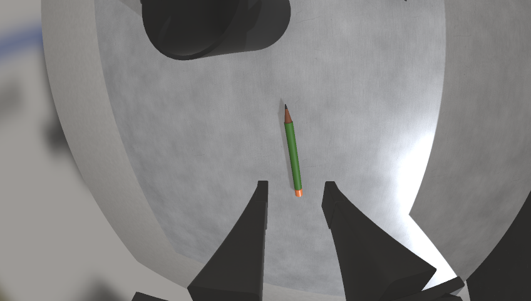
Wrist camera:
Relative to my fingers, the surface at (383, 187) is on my right.
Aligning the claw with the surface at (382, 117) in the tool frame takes 91 millimetres right and 40 millimetres up.
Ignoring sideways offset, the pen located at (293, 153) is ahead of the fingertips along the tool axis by 91 millimetres.
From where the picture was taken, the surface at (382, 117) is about 178 millimetres away.
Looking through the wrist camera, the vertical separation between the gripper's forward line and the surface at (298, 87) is 62 millimetres up.
